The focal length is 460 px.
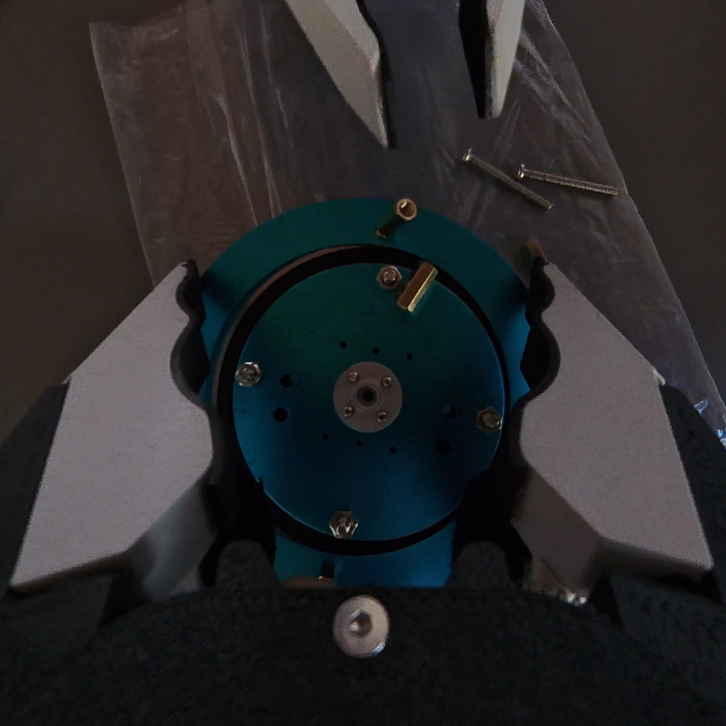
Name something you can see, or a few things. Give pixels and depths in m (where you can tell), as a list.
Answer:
- brass standoff (417, 286): 0.134 m
- clear plastic sheet (202, 134)
- dark desk (716, 50): 0.159 m
- blue round assembly (370, 397): 0.139 m

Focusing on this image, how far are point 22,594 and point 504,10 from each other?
0.467 ft

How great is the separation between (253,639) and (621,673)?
1.47 inches

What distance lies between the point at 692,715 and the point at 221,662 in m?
0.046

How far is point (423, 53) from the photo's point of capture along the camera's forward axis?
0.538ft

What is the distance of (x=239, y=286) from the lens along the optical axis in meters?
0.141

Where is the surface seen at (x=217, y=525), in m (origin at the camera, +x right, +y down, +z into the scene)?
(-0.023, 0.024, 0.077)

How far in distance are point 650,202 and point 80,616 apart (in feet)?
0.632

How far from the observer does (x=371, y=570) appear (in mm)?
139

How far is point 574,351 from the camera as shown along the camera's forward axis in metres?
0.095

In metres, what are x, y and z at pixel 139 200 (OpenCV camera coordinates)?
(-0.084, -0.062, 0.168)

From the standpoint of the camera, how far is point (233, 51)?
0.167m

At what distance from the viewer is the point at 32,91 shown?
0.170 m

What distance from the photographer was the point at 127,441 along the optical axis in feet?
0.257

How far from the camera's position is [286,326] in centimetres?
14.0
